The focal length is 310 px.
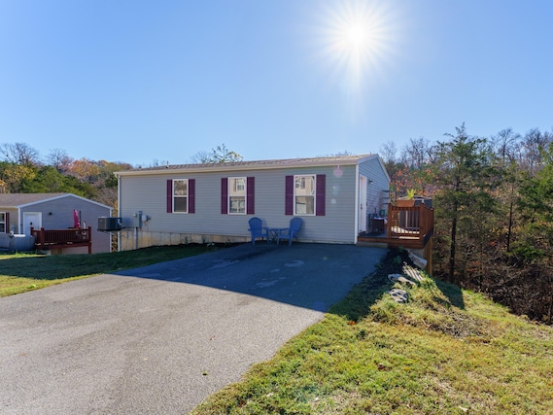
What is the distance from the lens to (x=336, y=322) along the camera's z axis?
3.68m

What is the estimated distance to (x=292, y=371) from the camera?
255 cm

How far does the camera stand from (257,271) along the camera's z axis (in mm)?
6377

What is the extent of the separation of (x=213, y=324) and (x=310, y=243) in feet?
21.2

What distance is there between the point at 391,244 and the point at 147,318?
23.3ft

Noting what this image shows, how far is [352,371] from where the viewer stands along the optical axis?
2579 mm

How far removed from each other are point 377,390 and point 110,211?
22.7 metres

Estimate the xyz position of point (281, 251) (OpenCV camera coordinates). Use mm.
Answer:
(133, 1219, 8618)

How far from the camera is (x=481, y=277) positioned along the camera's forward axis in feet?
42.2

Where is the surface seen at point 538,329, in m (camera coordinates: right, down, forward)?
(3.79, 1.77, 4.49)

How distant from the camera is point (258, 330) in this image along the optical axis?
135 inches

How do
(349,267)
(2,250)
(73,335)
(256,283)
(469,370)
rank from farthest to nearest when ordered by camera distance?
(2,250), (349,267), (256,283), (73,335), (469,370)

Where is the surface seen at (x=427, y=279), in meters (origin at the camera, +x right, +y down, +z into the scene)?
(3.28, 1.57, 6.77)

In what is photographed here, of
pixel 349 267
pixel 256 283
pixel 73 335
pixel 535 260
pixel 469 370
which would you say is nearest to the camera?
pixel 469 370

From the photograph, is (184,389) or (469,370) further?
(469,370)

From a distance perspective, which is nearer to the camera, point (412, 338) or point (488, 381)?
point (488, 381)

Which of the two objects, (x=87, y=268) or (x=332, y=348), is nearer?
(x=332, y=348)

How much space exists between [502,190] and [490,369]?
12787 mm

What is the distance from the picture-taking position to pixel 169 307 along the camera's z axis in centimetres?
425

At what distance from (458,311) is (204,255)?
6188 millimetres

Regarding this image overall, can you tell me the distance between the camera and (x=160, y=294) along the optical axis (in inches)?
193

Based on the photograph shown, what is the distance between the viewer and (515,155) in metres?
22.3

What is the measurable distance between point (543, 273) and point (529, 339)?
31.8 ft
